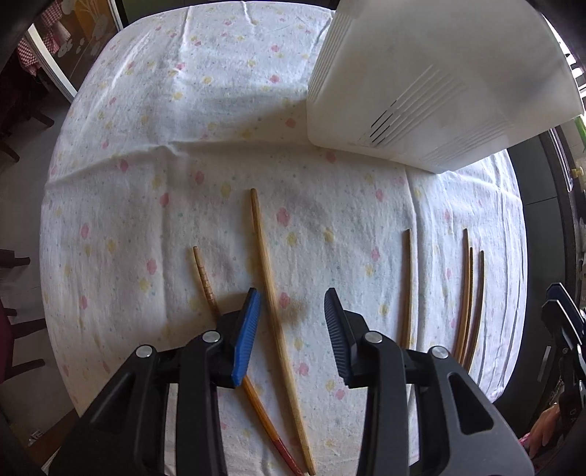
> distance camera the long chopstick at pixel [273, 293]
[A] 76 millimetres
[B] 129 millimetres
[B]
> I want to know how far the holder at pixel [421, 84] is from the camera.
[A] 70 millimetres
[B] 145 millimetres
[A]
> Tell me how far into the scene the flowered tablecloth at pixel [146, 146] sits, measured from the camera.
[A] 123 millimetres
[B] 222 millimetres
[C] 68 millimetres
[A]
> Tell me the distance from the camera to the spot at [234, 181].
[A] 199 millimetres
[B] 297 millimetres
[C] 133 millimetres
[C]
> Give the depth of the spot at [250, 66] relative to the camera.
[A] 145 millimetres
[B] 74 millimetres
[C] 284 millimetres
[A]
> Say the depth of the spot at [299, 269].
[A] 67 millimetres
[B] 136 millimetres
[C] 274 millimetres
[B]
